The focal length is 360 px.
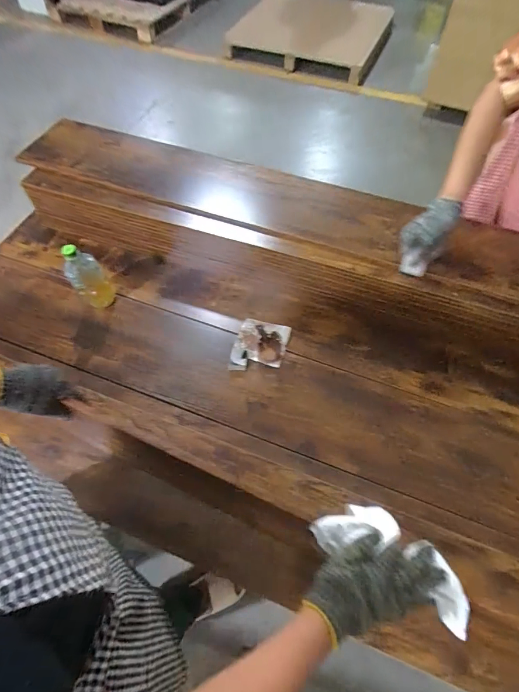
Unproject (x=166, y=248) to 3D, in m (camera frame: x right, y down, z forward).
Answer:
(-0.269, -0.283, 1.051)

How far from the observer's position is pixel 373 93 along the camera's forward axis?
7.106 ft

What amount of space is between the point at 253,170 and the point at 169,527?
3.057 feet

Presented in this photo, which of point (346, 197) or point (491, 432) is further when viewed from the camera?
point (346, 197)

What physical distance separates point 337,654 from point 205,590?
1.445 feet

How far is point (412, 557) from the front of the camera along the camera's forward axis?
491 millimetres

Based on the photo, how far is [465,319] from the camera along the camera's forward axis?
86.0 cm

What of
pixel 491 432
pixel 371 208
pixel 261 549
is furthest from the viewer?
pixel 371 208

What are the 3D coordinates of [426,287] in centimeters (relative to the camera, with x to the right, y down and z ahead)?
(39.4, -13.8, 85.5)

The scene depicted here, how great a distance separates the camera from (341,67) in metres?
2.30

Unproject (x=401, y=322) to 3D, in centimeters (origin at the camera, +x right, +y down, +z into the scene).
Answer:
(36.2, -5.9, 92.6)

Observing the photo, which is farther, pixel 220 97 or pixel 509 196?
pixel 220 97

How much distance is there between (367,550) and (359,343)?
0.55 meters

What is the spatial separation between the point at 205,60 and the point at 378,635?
2908mm

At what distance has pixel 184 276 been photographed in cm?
107.0

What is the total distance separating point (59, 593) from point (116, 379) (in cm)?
71.3

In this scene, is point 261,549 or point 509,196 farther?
point 509,196

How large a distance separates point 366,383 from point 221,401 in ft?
1.16

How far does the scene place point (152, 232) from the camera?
3.387 ft

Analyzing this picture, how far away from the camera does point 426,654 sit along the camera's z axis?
0.62m

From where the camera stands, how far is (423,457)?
80.7 cm

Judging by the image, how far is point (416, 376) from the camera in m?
0.90

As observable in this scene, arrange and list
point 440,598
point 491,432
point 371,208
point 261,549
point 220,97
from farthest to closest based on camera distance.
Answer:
point 220,97 → point 371,208 → point 491,432 → point 261,549 → point 440,598
